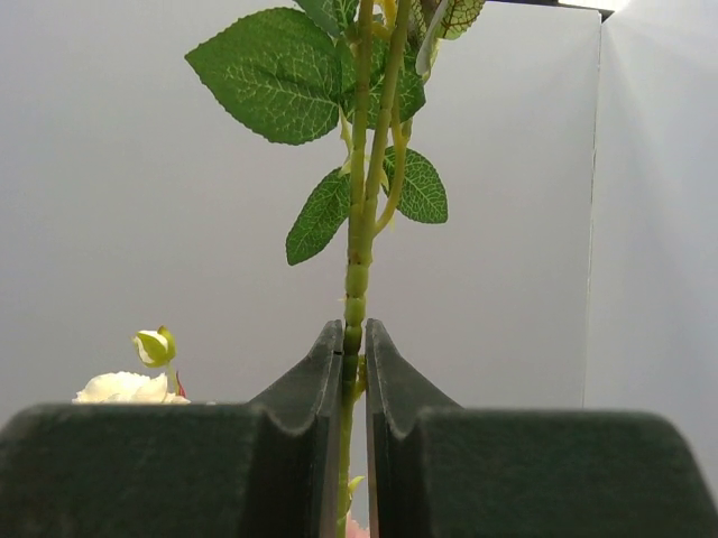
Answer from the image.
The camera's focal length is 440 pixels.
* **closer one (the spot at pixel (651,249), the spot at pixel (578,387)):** The spot at pixel (651,249)
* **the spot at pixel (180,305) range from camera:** 51 centimetres
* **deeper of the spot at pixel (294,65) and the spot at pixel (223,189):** The spot at pixel (223,189)
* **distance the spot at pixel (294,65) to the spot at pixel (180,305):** 46 centimetres
